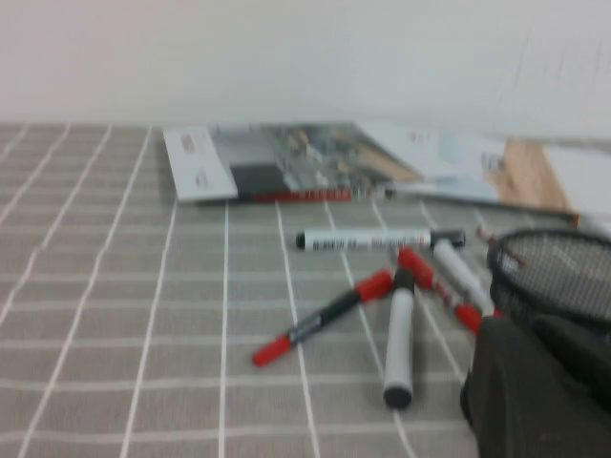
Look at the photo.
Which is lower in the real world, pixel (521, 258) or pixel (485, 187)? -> It's pixel (485, 187).
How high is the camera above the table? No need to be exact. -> It's 0.24 m up.
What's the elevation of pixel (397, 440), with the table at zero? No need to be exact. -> Its height is 0.00 m.
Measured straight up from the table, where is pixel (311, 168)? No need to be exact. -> Its height is 0.02 m.
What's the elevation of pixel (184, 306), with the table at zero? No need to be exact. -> Its height is 0.00 m.
